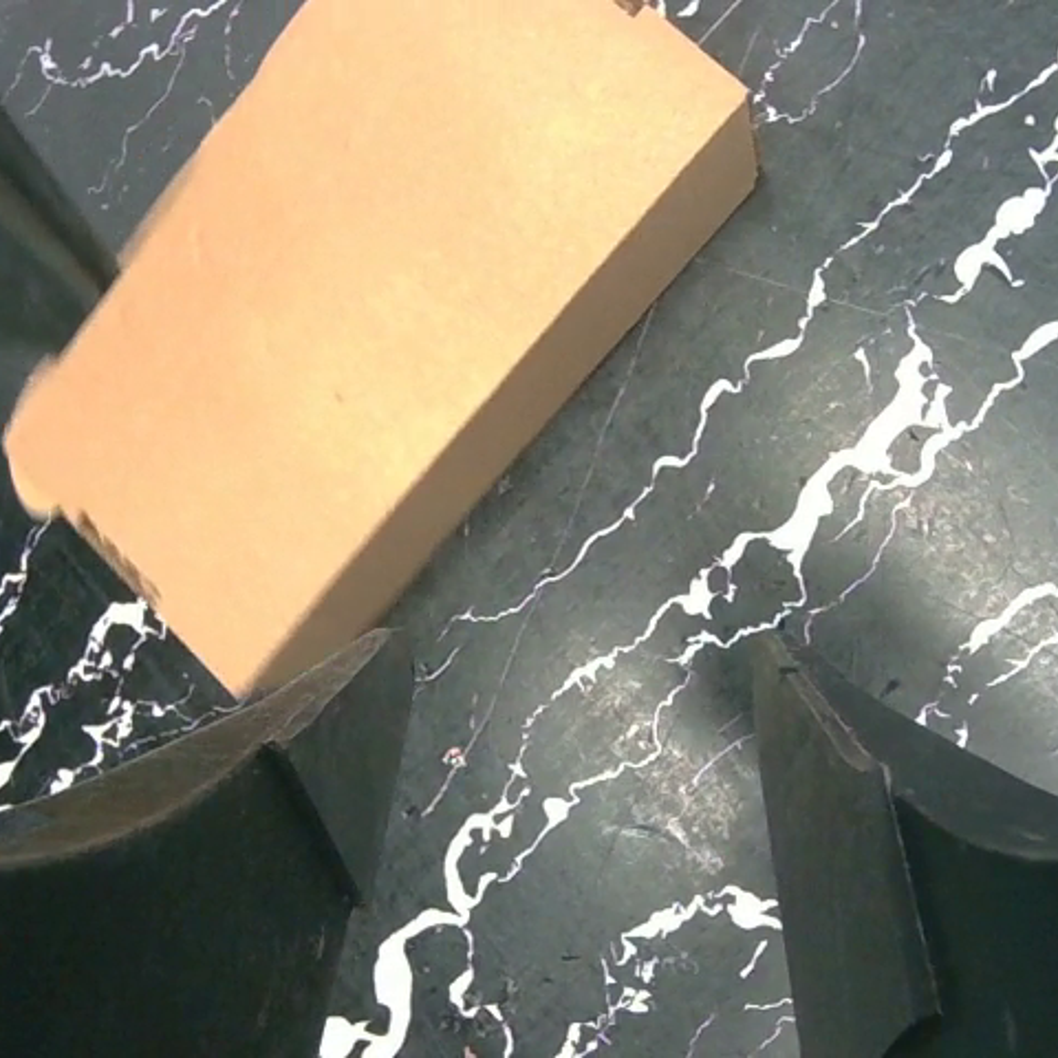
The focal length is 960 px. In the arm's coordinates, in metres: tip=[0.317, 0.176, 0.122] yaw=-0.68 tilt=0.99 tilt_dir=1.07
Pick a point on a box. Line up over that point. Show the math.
Box: pixel (463, 177)
Spot straight below the gripper: (692, 641)
Offset right in the picture ≈ -0.039 m
Offset up in the picture ≈ 0.102 m
Picture right, in the arm's axes = (cos(yaw), sin(yaw)) = (cos(-0.68), sin(-0.68)) = (0.778, -0.629)
Picture up, in the arm's axes = (-sin(yaw), cos(yaw)) = (0.629, 0.778)
Move = offset right · picture right + offset up · picture up = -0.039 · (0.778, -0.629) + 0.102 · (0.629, 0.778) = (0.034, 0.104) m
Goal = tip + move = (0.317, 0.176) + (0.034, 0.104) = (0.351, 0.280) m
Length of the move = √(0.034² + 0.104²) = 0.109 m
Lined up already (within 0.02 m)? 0.109 ≥ 0.02, so no
